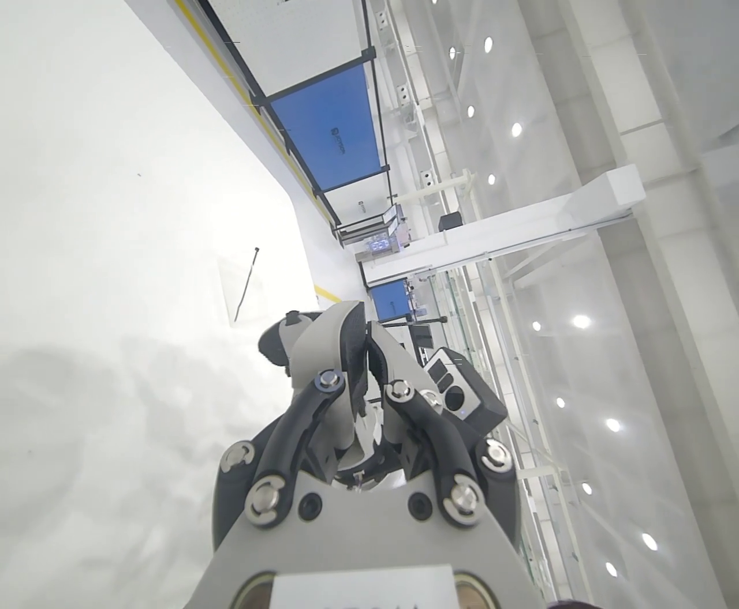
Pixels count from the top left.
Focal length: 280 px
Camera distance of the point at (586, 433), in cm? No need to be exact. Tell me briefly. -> I'd estimate 341 cm.
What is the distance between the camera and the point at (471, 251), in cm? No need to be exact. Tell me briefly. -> About 313 cm.
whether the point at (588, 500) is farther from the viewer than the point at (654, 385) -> Yes
